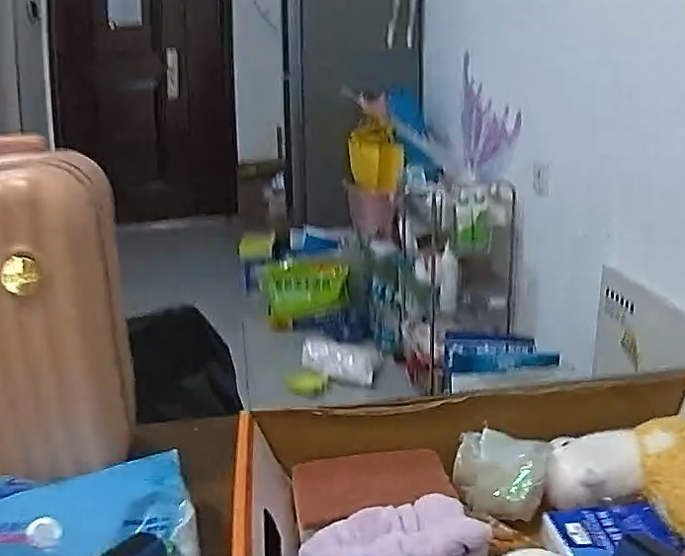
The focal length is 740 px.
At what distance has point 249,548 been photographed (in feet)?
1.10

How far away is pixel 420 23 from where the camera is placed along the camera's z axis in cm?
291.8

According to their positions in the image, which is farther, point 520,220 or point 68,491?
point 520,220

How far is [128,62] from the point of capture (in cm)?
443.2

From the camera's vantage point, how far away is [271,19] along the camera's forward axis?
14.721 ft

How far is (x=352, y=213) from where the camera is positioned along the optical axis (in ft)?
9.79

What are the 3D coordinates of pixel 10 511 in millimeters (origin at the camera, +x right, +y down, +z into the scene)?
(-187, 124, 367)

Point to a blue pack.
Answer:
[91, 531]

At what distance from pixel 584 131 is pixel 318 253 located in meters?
1.50

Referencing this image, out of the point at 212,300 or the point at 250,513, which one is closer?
the point at 250,513

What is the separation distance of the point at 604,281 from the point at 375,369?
1049 millimetres

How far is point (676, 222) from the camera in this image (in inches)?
51.60

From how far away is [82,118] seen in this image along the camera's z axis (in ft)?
14.68

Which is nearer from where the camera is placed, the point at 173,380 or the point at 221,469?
the point at 221,469

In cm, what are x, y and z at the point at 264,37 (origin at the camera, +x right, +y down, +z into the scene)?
(-50.6, -153.8, 451.6)

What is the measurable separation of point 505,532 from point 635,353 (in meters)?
1.13

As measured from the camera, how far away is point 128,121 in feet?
14.87

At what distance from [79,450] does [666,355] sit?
1189mm
